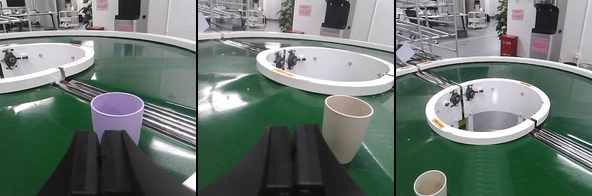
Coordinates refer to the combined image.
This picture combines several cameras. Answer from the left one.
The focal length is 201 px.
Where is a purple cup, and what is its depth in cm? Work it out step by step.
Position in the image: (117, 116)
Opposite edges: (92, 115), (142, 119)
Apparent size = sqrt((142 - 92)^2 + (119 - 115)^2) = 50 px
True size: about 7.0 cm
Depth = focal length * true size / apparent size = 201 * 7.0 / 50 = 28.1 cm
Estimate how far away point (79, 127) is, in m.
0.416
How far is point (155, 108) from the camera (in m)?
0.482
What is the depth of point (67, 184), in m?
0.076
